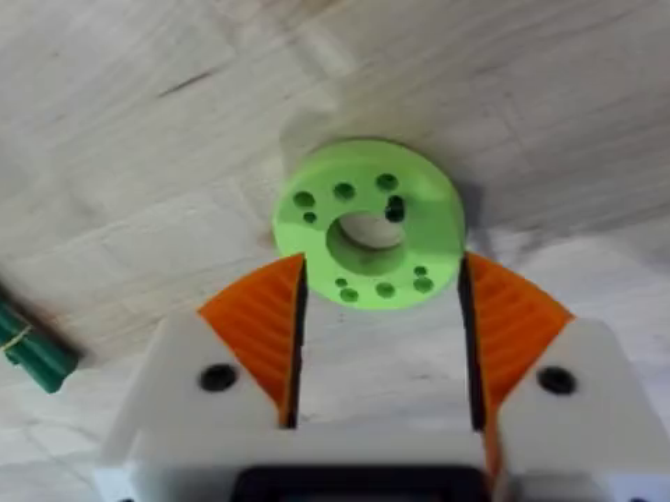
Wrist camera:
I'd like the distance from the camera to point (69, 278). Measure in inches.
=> 12.8 inches
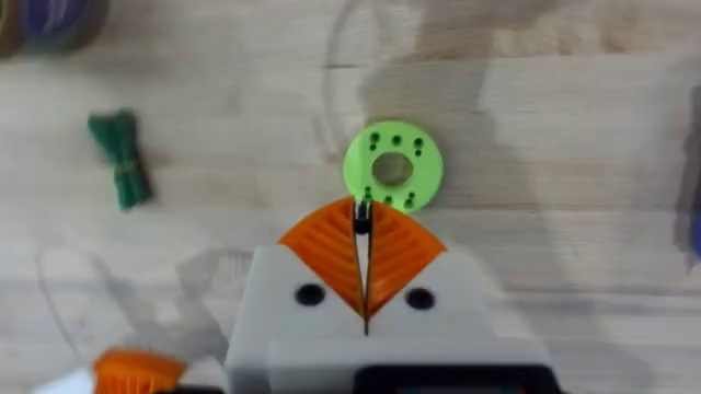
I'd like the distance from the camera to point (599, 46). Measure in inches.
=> 12.9 inches
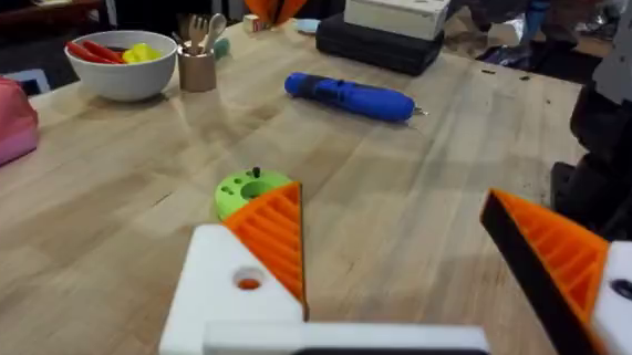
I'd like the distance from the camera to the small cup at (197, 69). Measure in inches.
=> 24.5 inches
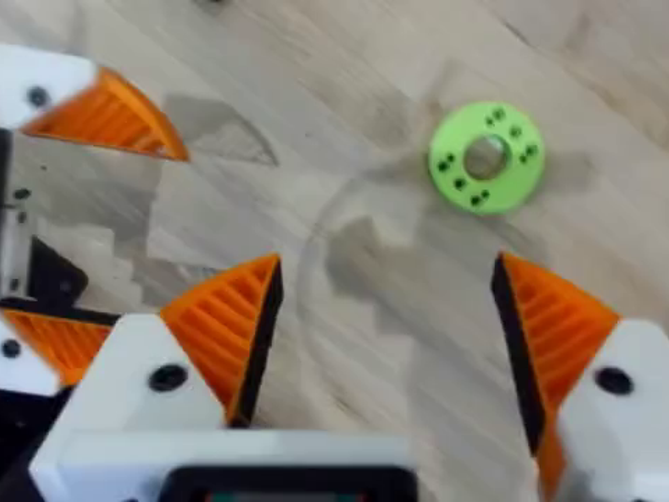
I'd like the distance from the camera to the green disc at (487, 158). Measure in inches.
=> 15.9 inches
